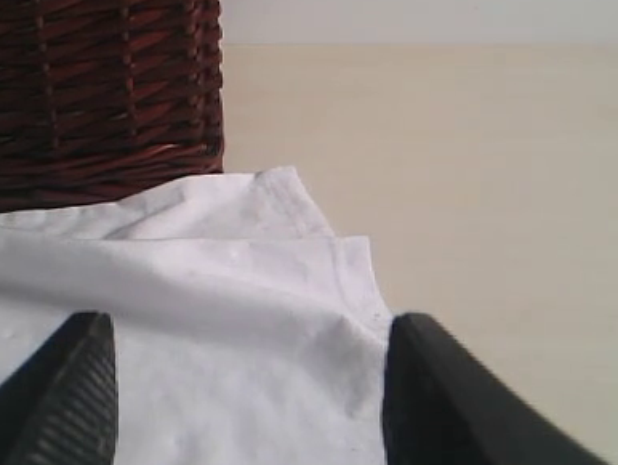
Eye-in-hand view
deeper object, point (39, 451) vs point (308, 105) - Point (308, 105).
point (52, 133) depth (from camera) - 43.7 cm.
distance between point (525, 122) and point (442, 206) - 12.3 cm.
point (442, 206) observed depth - 47.4 cm.
point (32, 358) range from camera - 9.9 cm.
est. distance point (524, 190) to point (32, 358) - 42.5 cm.
point (525, 122) distance to camera - 55.5 cm.
point (524, 190) range from camera - 49.0 cm.
